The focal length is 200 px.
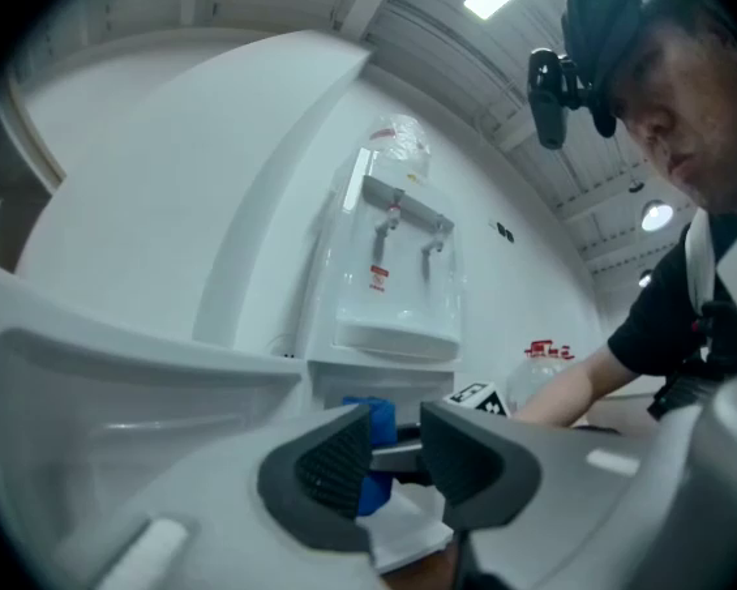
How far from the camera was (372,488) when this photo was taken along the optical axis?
0.165 m

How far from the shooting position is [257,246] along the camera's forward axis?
50.2 centimetres

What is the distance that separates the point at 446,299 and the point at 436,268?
0.072 meters

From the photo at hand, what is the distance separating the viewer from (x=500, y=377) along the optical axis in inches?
30.07

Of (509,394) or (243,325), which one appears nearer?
(243,325)

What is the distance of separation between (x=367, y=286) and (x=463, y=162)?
1.436m

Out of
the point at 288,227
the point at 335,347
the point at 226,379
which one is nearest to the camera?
the point at 226,379

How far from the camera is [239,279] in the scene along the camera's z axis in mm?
451

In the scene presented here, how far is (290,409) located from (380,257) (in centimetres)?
27.8

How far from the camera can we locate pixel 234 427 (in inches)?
5.96

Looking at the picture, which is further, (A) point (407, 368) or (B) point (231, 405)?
(A) point (407, 368)

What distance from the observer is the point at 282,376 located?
202mm

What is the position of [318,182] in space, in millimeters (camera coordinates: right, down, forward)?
(-163, -367, 594)

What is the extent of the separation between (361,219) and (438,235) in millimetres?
157

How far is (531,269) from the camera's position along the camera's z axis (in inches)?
46.87

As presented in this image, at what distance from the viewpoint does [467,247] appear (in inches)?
35.74

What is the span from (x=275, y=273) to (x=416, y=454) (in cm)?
49.3

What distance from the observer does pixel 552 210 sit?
2.009 meters

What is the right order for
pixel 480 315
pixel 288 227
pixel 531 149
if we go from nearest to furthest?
1. pixel 288 227
2. pixel 480 315
3. pixel 531 149

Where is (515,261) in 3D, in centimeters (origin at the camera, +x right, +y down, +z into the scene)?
(96.7, -23.7, 110.3)

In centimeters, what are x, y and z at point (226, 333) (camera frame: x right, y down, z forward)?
(-33.8, 8.6, 41.1)

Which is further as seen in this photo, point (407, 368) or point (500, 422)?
point (407, 368)

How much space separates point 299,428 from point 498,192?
6.047ft
